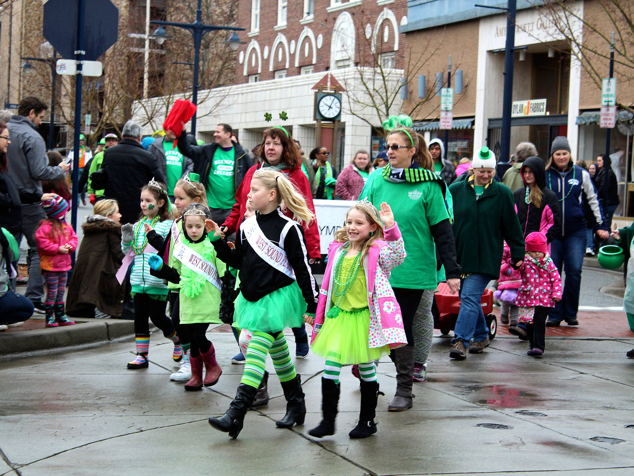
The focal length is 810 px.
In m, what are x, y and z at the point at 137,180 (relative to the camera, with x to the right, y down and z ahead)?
(-2.11, -0.68, 9.57)

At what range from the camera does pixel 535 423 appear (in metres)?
5.10

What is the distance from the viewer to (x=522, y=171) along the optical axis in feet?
27.2

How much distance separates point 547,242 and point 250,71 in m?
35.4

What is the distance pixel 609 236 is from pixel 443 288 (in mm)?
2828

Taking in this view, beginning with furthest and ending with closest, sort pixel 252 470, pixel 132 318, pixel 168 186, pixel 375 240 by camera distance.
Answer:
pixel 168 186 → pixel 132 318 → pixel 375 240 → pixel 252 470

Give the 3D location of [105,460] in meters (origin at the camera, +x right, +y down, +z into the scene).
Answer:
(-1.10, 1.16, 4.25)

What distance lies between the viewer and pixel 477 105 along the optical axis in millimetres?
25874

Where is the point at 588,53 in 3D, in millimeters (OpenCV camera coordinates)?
(7198, -4875, 21501)

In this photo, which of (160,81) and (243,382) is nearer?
(243,382)

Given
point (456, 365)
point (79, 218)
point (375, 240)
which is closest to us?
point (375, 240)

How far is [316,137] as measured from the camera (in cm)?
1669

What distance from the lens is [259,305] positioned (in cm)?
492

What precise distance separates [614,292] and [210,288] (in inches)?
332

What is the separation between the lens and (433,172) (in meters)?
5.65

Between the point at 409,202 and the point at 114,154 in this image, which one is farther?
the point at 114,154

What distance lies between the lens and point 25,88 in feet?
121

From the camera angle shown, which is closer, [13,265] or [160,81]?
[13,265]

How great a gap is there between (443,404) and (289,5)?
35295mm

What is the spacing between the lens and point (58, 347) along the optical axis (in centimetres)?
730

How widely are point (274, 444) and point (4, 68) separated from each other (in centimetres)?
6084

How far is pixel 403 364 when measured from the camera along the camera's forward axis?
549cm

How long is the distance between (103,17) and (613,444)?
684cm
